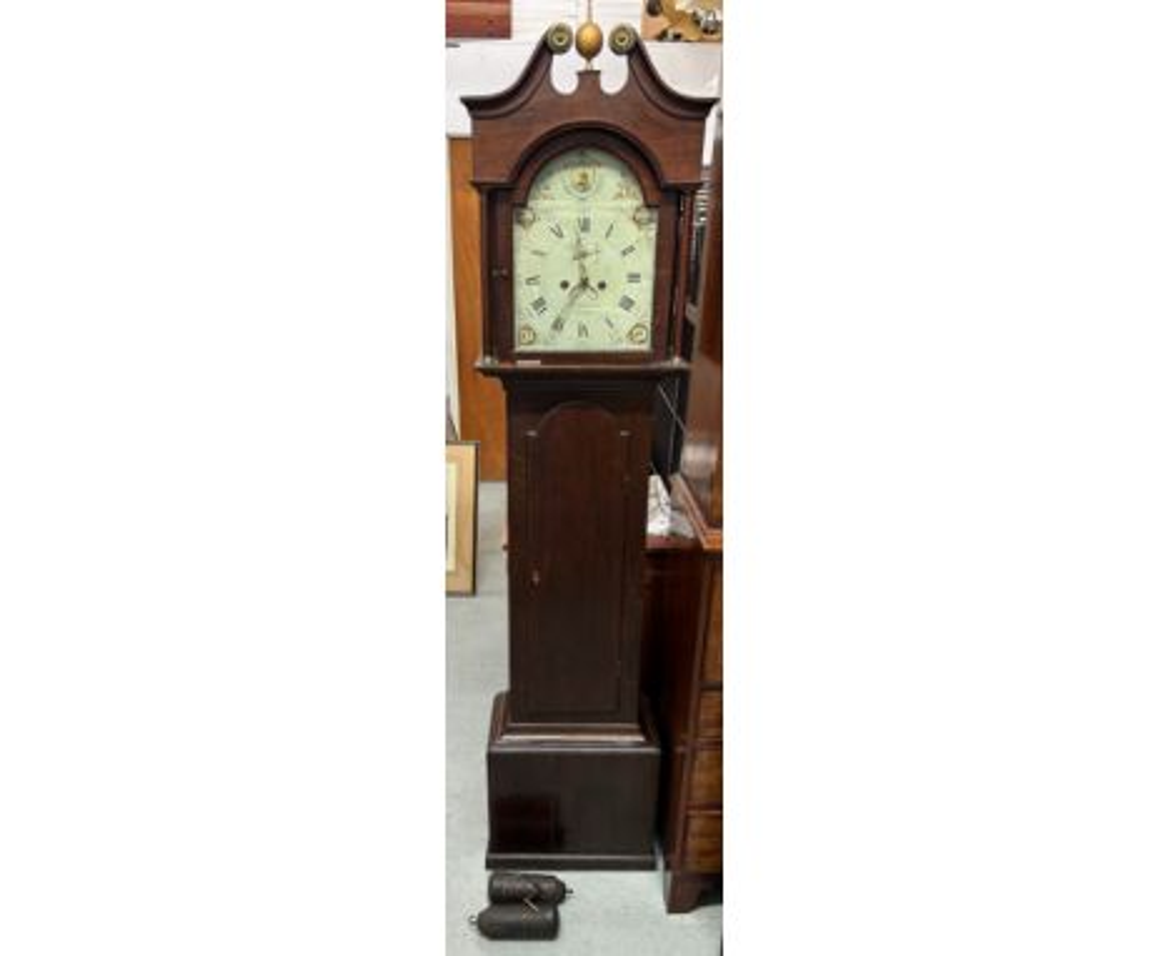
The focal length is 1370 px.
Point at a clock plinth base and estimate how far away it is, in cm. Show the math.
Pixel: (571, 799)
Endpoints: (489, 792), (654, 807)
Size in pixels = √((654 - 489)² + (807 - 792)²) = 166 px
Actual size ≈ 43.9 cm
Distance from the camera = focal length × actual size / size in pixels = 1370 × 43.9 / 166 = 362.3 cm
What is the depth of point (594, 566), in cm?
347.6
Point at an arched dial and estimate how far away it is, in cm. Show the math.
Pixel: (584, 259)
Endpoints: (581, 351), (589, 148)
Size in pixels = √((589 - 581)² + (351 - 148)²) = 203 px
Actual size ≈ 47.3 cm
Distance from the camera = focal length × actual size / size in pixels = 1370 × 47.3 / 203 = 319.2 cm
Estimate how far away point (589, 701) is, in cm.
360.4
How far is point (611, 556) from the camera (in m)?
3.472
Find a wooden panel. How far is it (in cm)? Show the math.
Pixel: (576, 549)
Endpoints: (574, 724), (581, 381)
Size in pixels = √((581 - 574)² + (724 - 381)²) = 343 px
Actual size ≈ 86.7 cm
Distance from the camera = focal length × actual size / size in pixels = 1370 × 86.7 / 343 = 346.3 cm
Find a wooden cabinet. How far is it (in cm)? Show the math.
Pixel: (696, 609)
Endpoints: (681, 909), (719, 136)
Size in pixels = √((719 - 681)² + (909 - 136)²) = 774 px
Actual size ≈ 191.0 cm
Distance from the camera = focal length × actual size / size in pixels = 1370 × 191.0 / 774 = 338.1 cm
